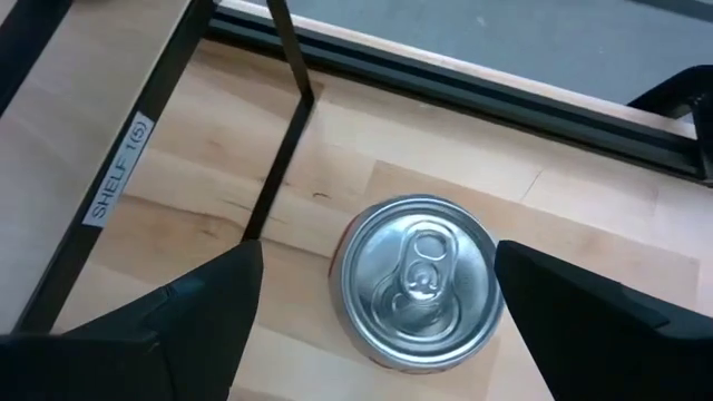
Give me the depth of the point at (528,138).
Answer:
25.5 centimeters.
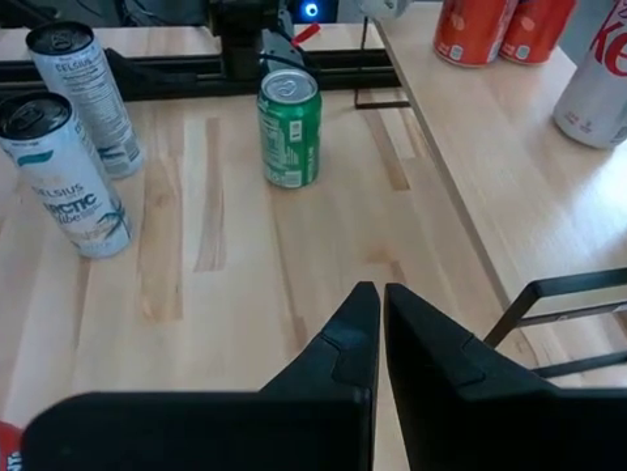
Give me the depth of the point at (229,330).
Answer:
39.7 centimeters.
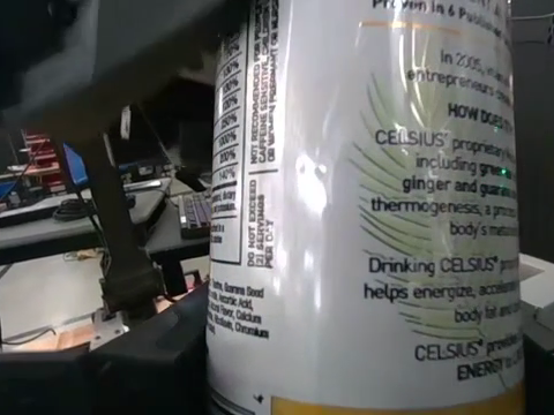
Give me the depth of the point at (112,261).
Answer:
55.7 centimeters.
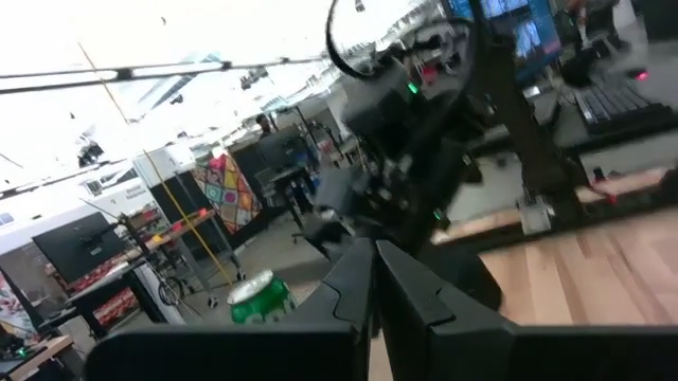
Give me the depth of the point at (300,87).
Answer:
530.9 centimeters.
